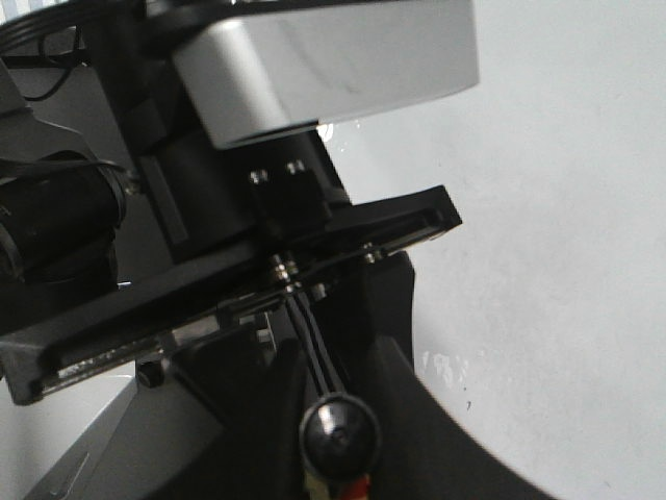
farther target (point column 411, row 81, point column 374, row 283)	point column 374, row 283
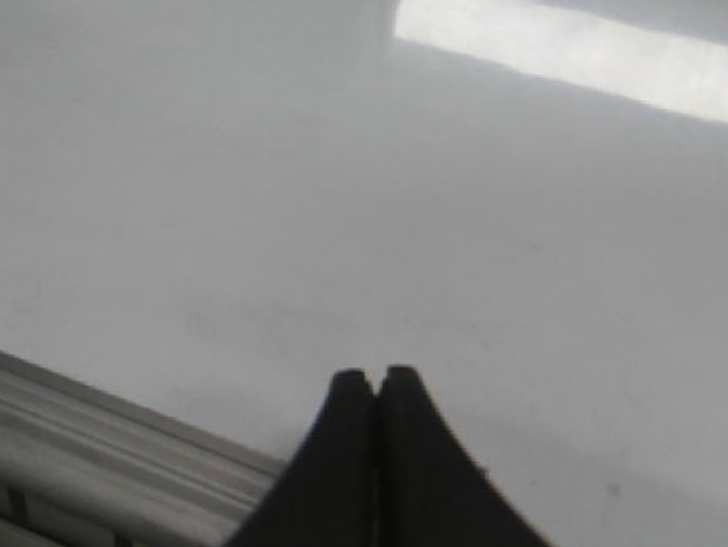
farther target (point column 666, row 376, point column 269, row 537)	point column 666, row 376
